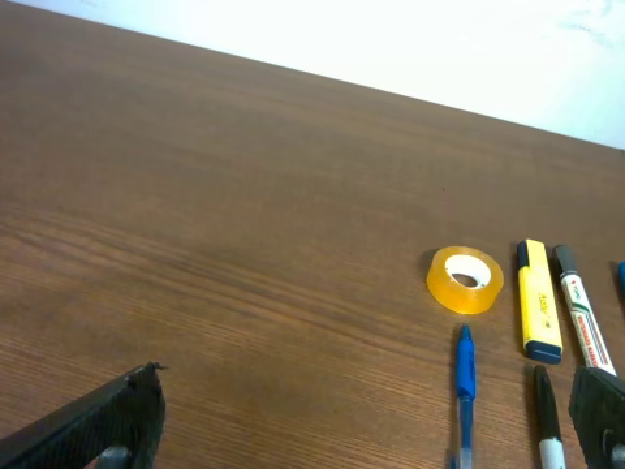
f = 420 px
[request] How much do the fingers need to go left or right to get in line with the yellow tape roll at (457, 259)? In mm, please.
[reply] 66 mm right
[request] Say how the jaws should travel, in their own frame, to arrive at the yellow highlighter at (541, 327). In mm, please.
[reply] 118 mm right, 112 mm down, 170 mm forward
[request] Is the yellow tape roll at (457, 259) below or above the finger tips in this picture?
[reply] above
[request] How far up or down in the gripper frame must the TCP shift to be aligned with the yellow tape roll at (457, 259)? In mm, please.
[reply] 85 mm down
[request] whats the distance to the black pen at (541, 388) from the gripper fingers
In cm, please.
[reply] ~21.3 cm
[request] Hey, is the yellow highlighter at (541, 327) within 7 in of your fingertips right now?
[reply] no
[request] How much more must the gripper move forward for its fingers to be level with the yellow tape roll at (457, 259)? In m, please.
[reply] ~0.221 m
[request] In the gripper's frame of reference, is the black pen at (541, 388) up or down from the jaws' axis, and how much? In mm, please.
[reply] 129 mm down
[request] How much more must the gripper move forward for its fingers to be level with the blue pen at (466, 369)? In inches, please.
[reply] ~5.3 in
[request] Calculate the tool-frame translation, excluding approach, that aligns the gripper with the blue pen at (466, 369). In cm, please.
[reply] 5.9 cm right, 11.6 cm down
